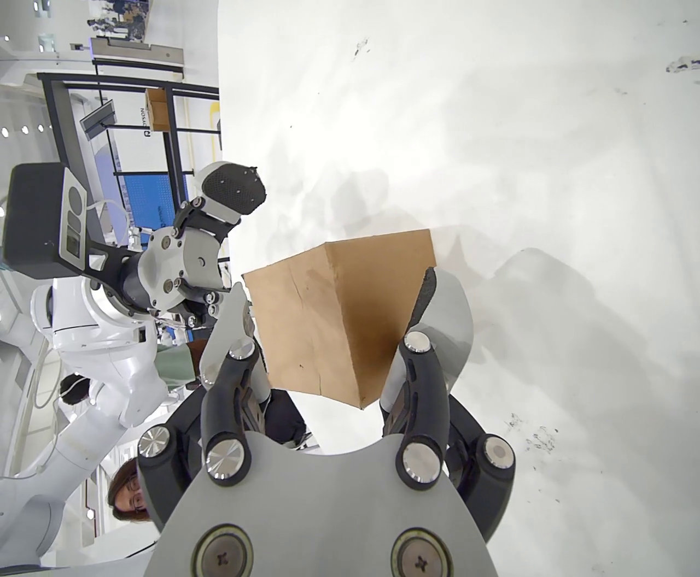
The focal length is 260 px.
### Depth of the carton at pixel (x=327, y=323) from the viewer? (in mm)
Somewhere near 127 mm.

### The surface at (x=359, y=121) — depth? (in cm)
That's 19.2 cm.

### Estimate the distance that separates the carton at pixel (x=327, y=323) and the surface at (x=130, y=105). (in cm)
Just about 408.7 cm.

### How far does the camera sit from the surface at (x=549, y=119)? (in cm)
Roughly 10.0 cm from the viewpoint.

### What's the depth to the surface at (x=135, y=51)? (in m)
I'd say 2.644 m.

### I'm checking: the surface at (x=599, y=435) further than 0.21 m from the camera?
no

